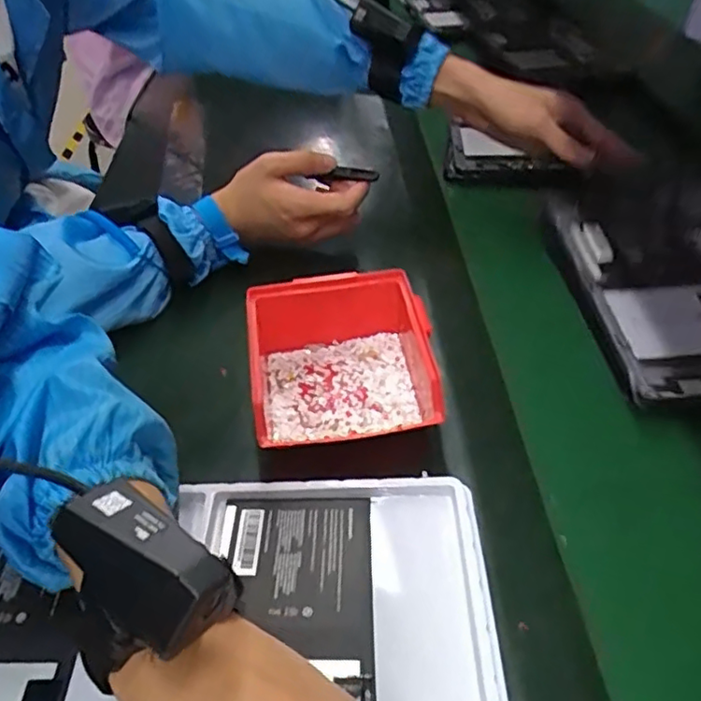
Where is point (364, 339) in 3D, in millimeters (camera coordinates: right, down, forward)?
(11, -9, 494)

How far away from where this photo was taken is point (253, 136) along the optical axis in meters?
0.965

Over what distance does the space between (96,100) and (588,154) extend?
1.179 m

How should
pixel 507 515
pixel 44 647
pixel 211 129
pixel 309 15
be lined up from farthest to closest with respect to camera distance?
pixel 211 129 → pixel 309 15 → pixel 507 515 → pixel 44 647

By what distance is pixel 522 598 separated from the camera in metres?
0.347

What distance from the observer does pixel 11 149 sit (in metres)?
0.643

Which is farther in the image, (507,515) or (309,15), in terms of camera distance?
(309,15)

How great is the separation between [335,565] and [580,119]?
0.460 metres

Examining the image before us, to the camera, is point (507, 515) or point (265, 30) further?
point (265, 30)

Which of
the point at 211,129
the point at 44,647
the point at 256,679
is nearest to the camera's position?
the point at 256,679

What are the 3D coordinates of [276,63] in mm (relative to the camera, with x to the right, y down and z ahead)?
(-76, -291, 628)

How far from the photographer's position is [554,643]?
0.327 m

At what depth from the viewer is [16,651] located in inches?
12.93

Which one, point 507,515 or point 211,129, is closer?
point 507,515

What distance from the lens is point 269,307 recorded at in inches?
18.68

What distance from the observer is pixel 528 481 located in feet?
1.323

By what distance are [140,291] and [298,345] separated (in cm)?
14.4

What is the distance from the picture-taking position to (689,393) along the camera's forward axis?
0.434m

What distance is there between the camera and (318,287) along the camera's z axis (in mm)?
470

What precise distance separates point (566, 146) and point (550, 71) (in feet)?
1.169

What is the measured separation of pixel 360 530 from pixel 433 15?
1085mm

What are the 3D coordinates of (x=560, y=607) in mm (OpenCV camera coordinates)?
(117, 143, 344)

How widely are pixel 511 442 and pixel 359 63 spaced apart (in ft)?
1.406
